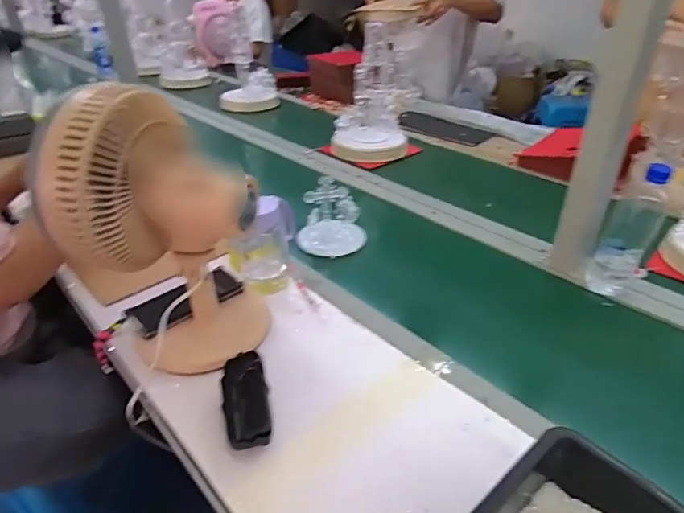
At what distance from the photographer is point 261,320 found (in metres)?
0.69

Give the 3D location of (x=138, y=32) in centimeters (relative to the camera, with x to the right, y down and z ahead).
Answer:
(-97.7, -107.4, 221.2)

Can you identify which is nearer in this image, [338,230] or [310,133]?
[338,230]

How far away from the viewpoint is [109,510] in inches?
40.10

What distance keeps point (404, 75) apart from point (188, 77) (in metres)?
1.04

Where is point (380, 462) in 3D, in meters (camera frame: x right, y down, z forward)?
(0.042, 0.224, 0.502)

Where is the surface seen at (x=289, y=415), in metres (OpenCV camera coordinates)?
(-0.063, 0.191, 0.555)

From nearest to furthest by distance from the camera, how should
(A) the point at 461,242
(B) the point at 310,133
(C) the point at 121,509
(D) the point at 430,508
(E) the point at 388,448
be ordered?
(D) the point at 430,508 < (E) the point at 388,448 < (A) the point at 461,242 < (C) the point at 121,509 < (B) the point at 310,133

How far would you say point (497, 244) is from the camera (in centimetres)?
90.3

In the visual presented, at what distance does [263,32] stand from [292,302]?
2.23 meters

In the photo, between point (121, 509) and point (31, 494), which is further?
point (121, 509)

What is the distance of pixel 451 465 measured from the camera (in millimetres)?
493

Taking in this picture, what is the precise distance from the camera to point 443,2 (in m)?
1.54

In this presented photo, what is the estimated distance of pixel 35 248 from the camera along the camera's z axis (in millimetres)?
713

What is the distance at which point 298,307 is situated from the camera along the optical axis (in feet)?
2.39

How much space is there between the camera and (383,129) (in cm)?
132.6

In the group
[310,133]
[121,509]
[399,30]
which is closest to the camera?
[121,509]

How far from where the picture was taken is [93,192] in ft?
1.59

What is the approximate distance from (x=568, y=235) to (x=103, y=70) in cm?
229.2

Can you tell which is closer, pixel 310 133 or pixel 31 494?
pixel 31 494

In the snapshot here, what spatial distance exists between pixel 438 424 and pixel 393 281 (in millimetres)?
428

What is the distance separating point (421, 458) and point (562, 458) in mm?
142

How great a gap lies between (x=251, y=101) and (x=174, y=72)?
643 mm
